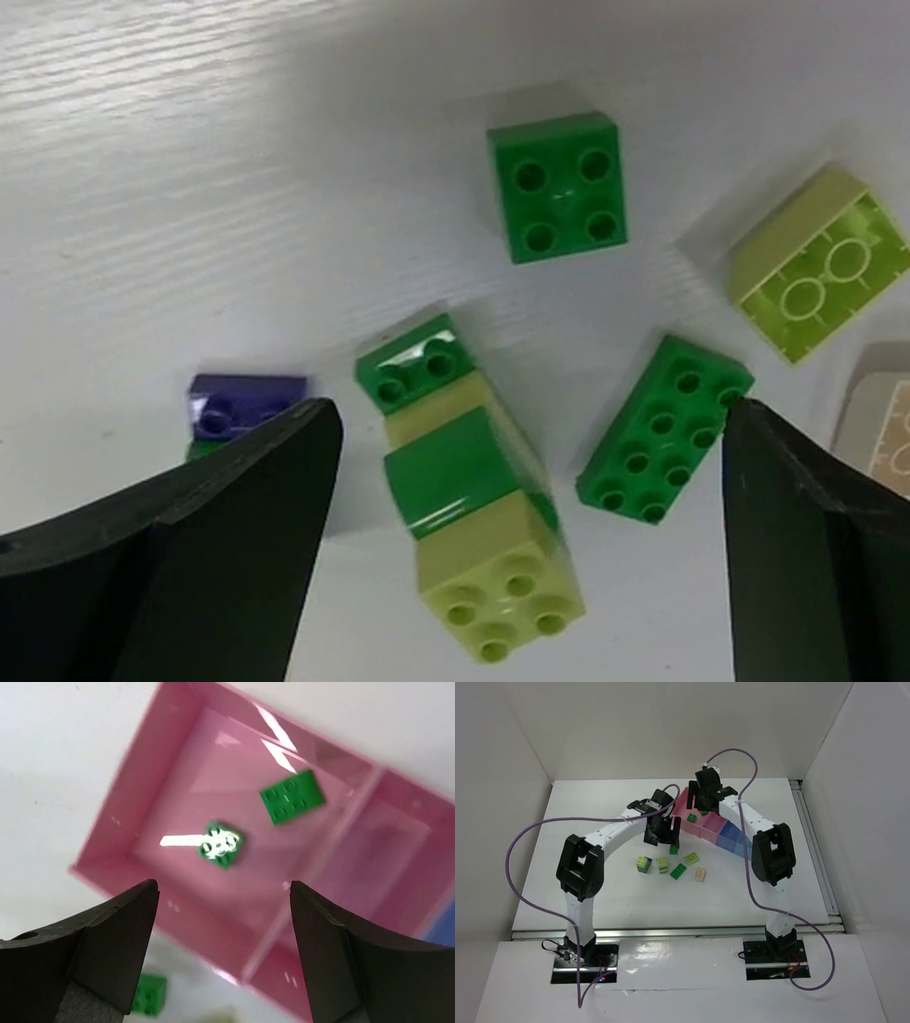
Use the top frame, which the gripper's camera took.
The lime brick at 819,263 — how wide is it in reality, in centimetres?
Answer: 4.6
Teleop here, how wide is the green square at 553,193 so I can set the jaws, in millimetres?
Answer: 31
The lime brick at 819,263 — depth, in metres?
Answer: 0.206
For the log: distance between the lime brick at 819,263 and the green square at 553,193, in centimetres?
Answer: 7.8
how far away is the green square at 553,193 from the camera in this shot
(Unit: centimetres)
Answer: 18.6
